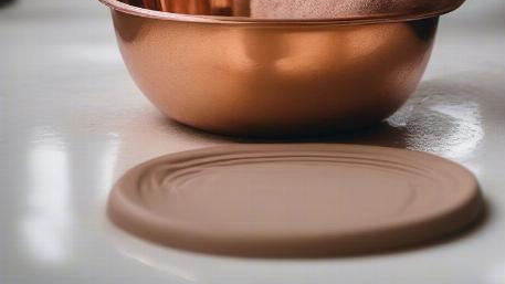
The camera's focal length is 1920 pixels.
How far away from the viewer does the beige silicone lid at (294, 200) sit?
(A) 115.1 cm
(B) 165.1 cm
A
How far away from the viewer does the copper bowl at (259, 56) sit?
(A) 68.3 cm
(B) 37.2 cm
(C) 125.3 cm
C
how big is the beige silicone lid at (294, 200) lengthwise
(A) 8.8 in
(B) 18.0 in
A
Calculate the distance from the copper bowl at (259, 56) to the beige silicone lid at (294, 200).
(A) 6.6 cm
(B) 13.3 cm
B
